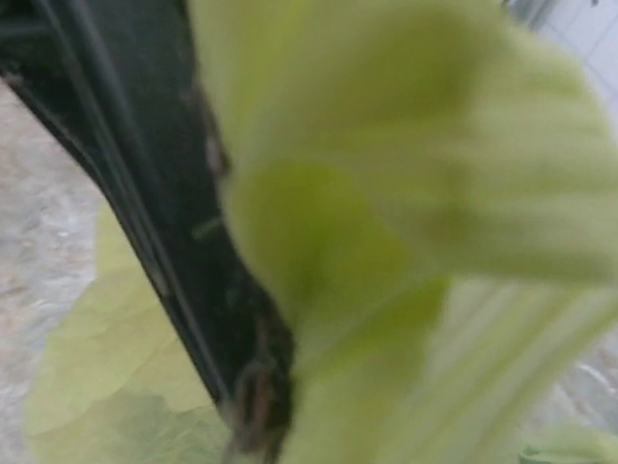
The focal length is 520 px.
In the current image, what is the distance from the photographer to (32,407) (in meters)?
0.259

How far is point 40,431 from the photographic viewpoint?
0.252 metres

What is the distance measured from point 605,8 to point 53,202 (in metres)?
0.680

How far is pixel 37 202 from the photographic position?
342 mm

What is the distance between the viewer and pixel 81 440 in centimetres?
25.2

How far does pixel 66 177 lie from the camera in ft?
1.184

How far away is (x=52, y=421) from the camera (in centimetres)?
25.6

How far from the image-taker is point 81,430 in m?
0.255

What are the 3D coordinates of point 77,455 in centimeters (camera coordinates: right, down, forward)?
(-11.0, 10.6, 24.8)

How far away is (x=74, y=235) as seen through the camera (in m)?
0.332

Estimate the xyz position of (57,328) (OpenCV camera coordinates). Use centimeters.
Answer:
(-13.8, 5.3, 28.8)

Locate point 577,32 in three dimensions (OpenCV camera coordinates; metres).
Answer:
(0.366, -0.272, 0.679)

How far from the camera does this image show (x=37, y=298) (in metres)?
0.299
